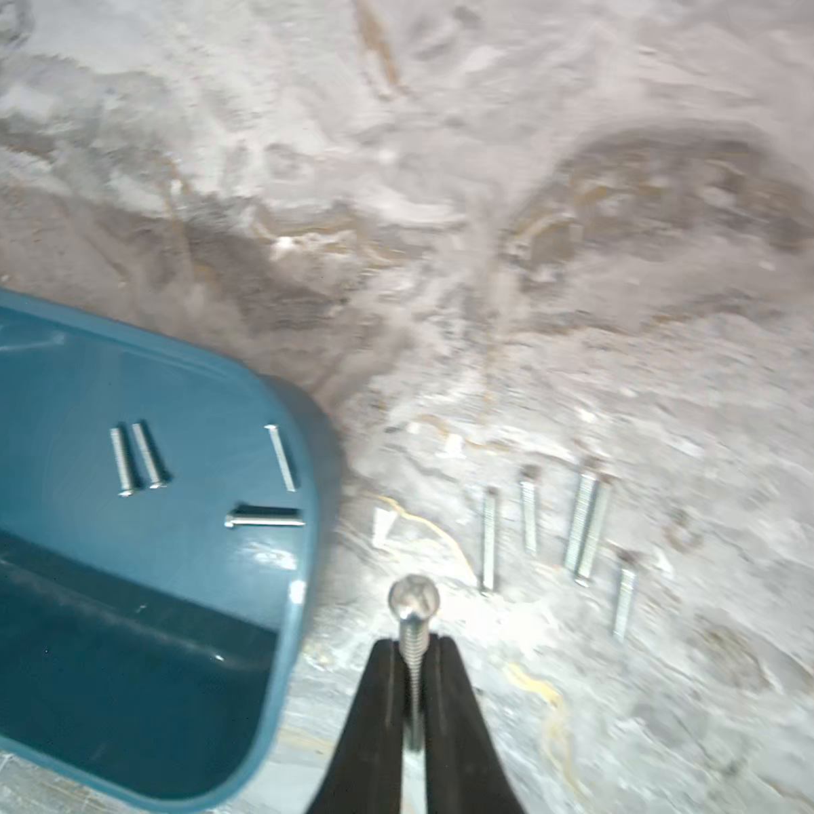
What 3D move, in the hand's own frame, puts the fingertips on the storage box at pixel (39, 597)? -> Left by 0.207 m, then down by 0.108 m, then forward by 0.111 m
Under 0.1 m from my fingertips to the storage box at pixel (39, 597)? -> Nope
